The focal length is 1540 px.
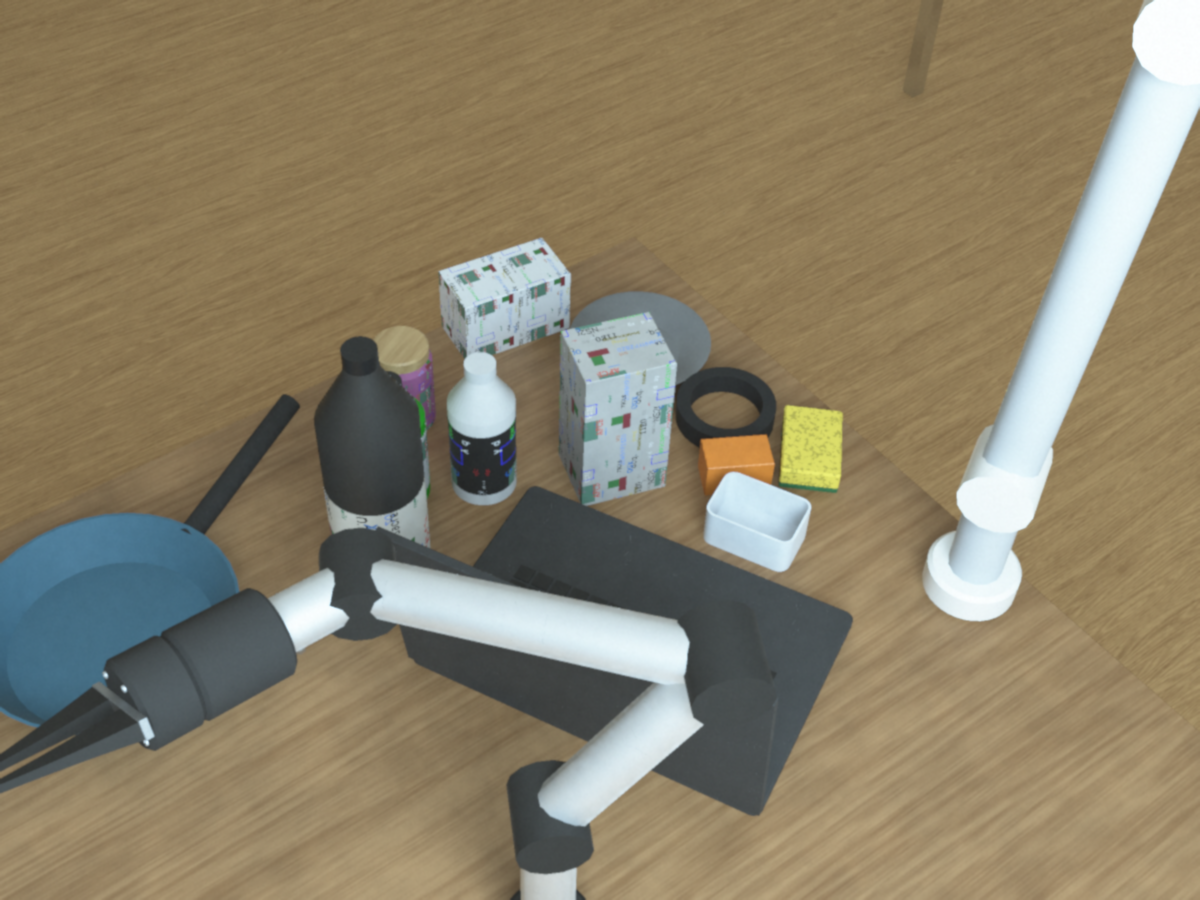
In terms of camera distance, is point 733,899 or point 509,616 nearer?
point 509,616

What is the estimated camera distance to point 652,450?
1.507 m

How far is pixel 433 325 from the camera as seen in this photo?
2868 mm

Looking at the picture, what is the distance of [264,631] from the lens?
102.0 cm

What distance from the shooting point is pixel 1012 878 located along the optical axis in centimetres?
127.9

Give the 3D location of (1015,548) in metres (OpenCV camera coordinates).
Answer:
(0.688, 0.163, 2.553)

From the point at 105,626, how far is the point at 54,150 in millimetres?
2047

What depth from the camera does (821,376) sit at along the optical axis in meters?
2.810

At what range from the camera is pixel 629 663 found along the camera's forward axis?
0.982 meters

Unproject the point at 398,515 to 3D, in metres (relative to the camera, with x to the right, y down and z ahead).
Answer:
(-0.174, 0.056, 1.328)

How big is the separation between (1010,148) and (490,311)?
2.003 m

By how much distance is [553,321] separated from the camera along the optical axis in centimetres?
168.7

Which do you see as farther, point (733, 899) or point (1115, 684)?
point (1115, 684)

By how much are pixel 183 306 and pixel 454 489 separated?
1514 mm

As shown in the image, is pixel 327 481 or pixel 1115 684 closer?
pixel 327 481

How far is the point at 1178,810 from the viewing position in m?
1.327

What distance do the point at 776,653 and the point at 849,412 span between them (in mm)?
1395
